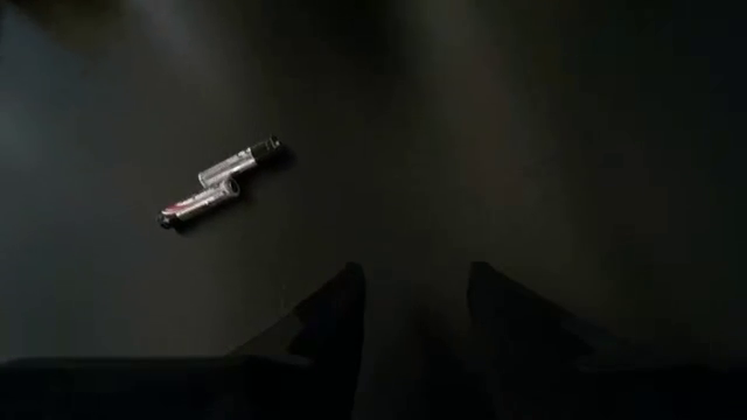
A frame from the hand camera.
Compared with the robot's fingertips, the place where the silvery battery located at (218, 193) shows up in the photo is higher.
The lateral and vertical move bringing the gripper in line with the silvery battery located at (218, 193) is 3in to the left and 0in up.
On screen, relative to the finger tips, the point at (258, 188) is higher.
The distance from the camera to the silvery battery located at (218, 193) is 7in.
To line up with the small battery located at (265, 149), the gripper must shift left.
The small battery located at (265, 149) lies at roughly 7in from the camera.
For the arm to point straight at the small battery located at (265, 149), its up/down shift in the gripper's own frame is 1in up.
